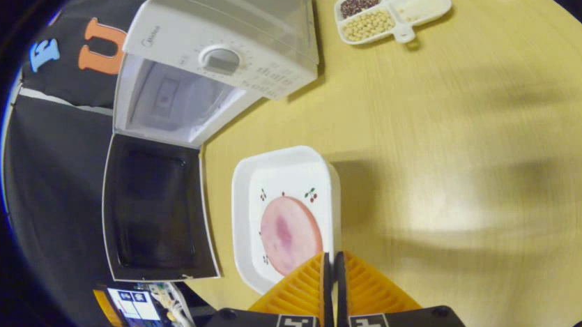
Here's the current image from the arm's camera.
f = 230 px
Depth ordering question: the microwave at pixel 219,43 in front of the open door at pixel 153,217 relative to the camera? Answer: yes
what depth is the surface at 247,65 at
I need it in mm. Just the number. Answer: 224
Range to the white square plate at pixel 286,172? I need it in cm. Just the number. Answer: 21.5
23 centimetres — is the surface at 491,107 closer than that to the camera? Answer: yes
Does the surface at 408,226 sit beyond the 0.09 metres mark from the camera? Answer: yes
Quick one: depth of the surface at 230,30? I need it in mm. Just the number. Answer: 175
